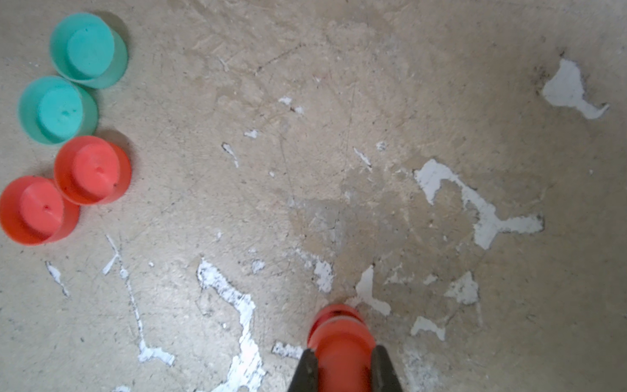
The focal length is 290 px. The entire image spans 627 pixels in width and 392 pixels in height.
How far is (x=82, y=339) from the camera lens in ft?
0.434

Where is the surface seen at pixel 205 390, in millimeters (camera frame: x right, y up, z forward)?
(-46, -79, 129)

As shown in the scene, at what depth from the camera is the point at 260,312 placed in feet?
0.419

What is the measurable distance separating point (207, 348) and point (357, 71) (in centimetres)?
13.1

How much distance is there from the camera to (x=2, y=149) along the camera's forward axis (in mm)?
135

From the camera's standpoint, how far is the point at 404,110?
0.125 m

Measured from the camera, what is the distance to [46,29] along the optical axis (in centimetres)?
13.5

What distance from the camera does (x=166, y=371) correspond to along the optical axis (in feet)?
0.426

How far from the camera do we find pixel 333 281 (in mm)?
126

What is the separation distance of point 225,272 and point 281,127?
64mm

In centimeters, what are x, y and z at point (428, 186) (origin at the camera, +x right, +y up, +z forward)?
(5.2, 0.4, 12.4)

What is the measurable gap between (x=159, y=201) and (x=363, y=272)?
0.306 feet

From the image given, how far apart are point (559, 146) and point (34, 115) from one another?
228 mm

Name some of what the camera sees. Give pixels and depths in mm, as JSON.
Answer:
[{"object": "red stamp", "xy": [344, 388], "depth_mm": 81}]

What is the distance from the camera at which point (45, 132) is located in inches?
5.22
